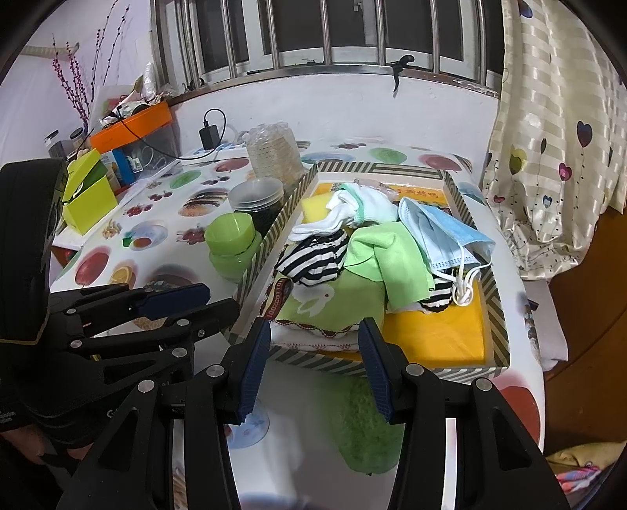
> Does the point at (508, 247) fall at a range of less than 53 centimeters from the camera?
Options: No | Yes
Yes
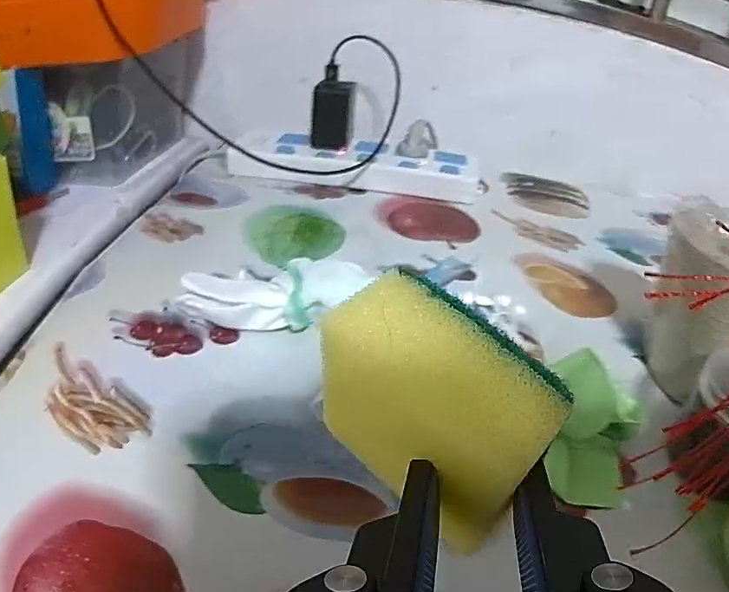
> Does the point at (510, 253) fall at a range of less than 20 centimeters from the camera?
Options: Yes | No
No
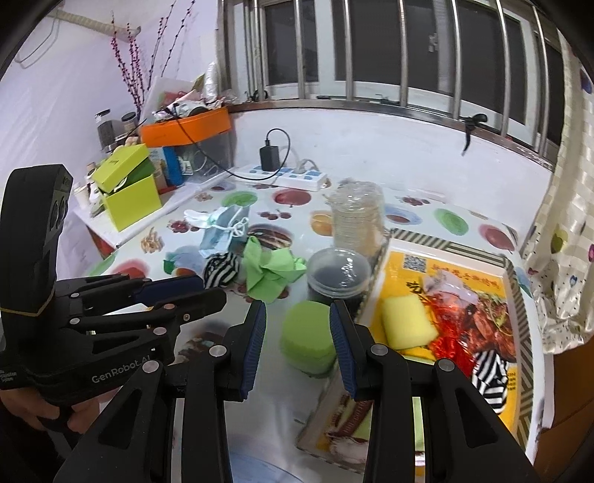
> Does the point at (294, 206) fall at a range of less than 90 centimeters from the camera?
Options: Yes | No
Yes
